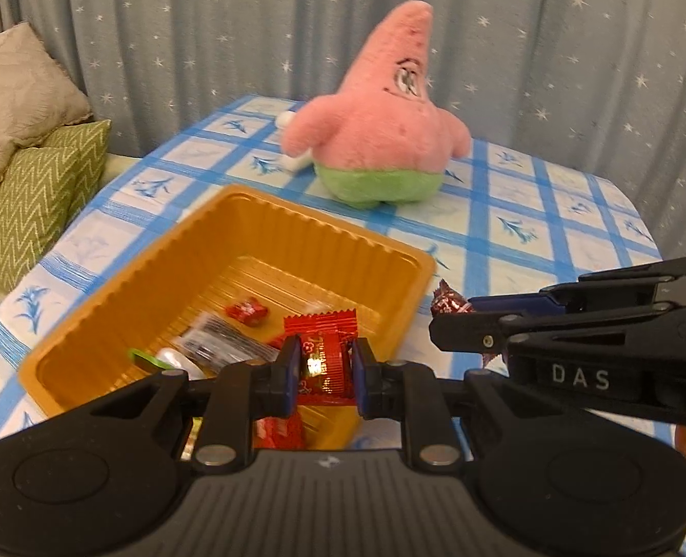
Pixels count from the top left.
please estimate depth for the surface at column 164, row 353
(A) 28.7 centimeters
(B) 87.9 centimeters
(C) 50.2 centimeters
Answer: A
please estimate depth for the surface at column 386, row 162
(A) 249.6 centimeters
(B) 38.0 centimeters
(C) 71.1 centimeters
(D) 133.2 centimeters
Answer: B
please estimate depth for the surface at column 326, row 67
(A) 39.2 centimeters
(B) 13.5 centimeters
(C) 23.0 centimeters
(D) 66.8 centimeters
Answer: D
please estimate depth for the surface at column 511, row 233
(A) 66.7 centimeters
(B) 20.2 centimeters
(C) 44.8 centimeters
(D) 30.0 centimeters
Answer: C
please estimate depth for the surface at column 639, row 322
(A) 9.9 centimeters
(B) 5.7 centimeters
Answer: A
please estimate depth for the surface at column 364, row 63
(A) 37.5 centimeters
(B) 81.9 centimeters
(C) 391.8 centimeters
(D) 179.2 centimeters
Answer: A
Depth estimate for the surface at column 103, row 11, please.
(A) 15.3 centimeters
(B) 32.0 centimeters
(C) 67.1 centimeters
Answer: C
